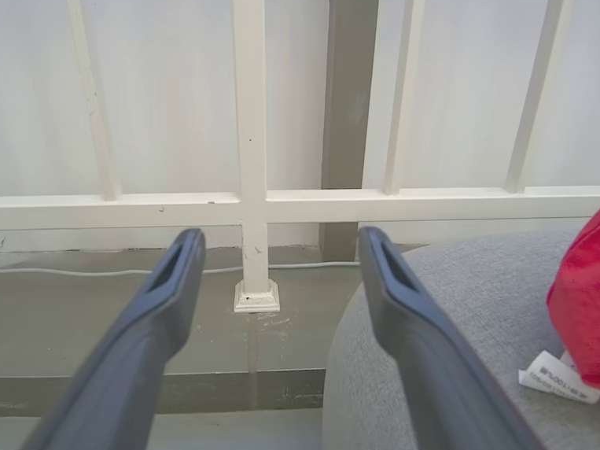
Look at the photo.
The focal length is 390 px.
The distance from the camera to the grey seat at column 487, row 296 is 0.23 m.
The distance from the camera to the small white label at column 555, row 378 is 0.16 m.
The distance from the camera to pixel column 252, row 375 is 0.51 m.
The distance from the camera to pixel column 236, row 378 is 0.51 m.
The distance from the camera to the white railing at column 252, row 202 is 0.55 m.
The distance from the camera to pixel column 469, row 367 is 0.07 m.
